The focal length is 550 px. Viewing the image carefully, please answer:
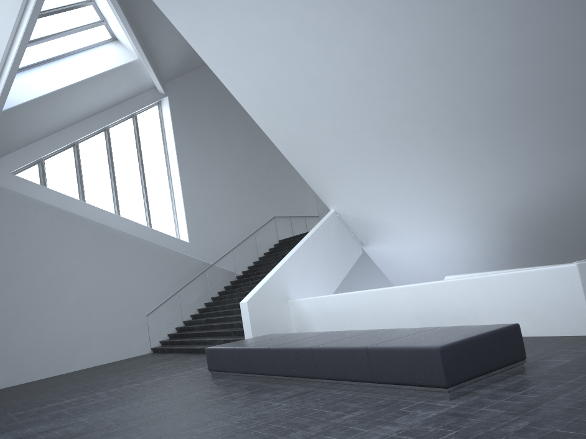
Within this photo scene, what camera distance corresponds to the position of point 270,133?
15890mm

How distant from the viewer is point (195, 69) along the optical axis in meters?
23.1

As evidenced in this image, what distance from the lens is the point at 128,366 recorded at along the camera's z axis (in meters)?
15.2

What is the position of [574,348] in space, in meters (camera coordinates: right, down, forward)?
(3.84, 1.76, 7.57)

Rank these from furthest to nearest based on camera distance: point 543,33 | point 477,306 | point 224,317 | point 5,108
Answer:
1. point 224,317
2. point 5,108
3. point 477,306
4. point 543,33

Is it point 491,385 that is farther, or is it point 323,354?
point 323,354

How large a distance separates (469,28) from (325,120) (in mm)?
5282

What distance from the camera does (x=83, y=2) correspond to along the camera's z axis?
1575 cm

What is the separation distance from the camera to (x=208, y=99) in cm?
2332

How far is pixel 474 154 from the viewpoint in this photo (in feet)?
38.0

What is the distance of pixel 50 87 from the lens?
52.2ft

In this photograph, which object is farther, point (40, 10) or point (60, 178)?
point (60, 178)

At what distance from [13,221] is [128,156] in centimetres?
534

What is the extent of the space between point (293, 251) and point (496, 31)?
880cm

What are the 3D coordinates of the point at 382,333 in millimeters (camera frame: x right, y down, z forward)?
(1308, 1657, 8048)

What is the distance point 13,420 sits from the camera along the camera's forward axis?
929 centimetres

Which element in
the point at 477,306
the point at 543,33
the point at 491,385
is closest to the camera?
the point at 491,385

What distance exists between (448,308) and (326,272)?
6.85 m

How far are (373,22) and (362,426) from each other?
7052mm

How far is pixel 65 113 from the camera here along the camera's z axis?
1726 centimetres

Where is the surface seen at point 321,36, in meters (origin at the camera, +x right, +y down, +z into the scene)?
(0.56, -3.60, 10.87)

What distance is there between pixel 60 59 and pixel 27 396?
998cm

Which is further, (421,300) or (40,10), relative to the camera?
(40,10)
